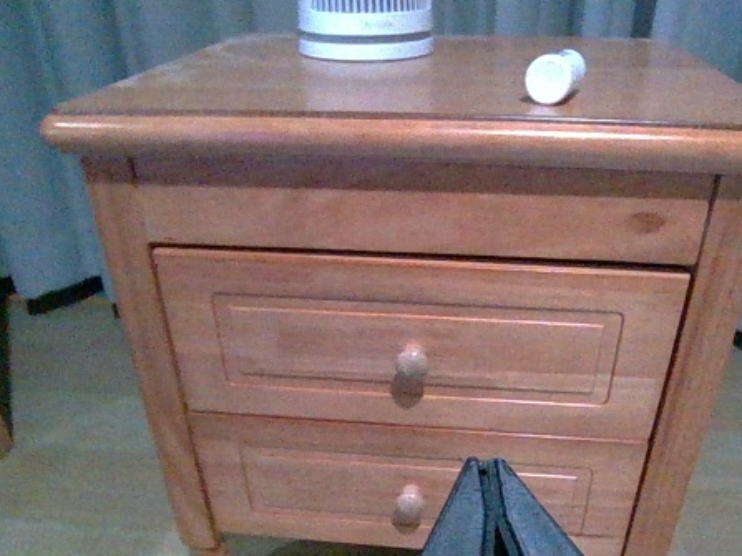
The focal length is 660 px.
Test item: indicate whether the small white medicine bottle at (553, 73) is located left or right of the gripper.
right
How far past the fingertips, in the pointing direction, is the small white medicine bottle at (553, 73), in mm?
378
